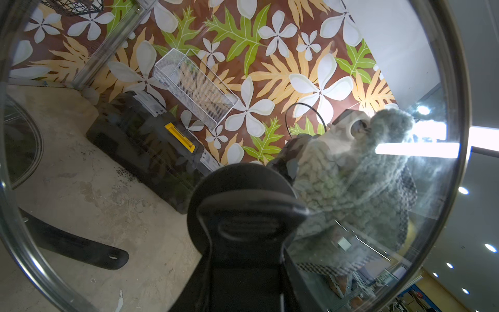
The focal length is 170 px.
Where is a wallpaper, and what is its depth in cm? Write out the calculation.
Pixel: (286, 52)
Opposite edges: (92, 82), (386, 82)
Size in the image = 386 − 92 = 294 px
Actual size ≈ 121.5 cm
Depth = focal length × actual size ÷ size in the image = 170 × 121.5 ÷ 294 = 70.3 cm
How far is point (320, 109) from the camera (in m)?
0.757
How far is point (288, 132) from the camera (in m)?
0.774
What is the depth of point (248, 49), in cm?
68.6
